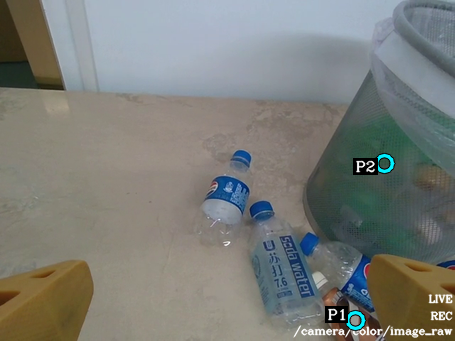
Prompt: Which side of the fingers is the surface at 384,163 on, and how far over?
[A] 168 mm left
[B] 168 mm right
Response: B

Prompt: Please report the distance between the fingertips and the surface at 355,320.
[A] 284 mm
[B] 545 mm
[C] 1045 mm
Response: A

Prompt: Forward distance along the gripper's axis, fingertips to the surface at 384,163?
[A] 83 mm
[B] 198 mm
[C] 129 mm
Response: B

